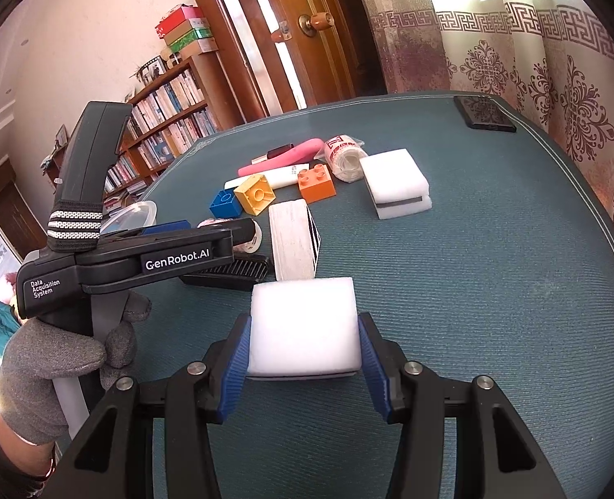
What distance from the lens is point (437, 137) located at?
0.261m

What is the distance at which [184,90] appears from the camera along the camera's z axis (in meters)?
1.043

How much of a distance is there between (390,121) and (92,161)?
370mm

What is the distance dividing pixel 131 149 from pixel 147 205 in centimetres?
152.3

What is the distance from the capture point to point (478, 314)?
11.6cm

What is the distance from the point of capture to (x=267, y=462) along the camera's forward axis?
96mm

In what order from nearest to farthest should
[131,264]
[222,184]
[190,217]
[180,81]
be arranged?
1. [131,264]
2. [190,217]
3. [222,184]
4. [180,81]

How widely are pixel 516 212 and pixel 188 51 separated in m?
1.413

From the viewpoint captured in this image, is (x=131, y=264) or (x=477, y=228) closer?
(x=131, y=264)

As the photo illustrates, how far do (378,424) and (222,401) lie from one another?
8.0 centimetres

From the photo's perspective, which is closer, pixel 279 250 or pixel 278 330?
pixel 278 330

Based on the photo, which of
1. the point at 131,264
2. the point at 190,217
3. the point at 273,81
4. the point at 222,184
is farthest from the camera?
the point at 273,81

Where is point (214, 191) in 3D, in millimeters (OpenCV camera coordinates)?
(-128, -81, 330)

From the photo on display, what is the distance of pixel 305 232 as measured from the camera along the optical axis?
0.172 m

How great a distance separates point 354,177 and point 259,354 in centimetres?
18.6

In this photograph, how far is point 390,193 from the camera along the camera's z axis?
0.571 feet

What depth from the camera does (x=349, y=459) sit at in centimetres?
8.9

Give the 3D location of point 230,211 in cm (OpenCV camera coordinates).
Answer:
(-7.8, -3.9, 25.1)

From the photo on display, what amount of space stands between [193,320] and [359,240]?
14.3cm

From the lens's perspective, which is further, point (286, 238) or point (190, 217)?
point (190, 217)

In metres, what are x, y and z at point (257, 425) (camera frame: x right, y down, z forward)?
(-0.027, 0.097, 0.113)

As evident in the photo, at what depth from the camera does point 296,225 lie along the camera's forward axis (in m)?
0.174

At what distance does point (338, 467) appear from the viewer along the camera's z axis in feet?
0.284
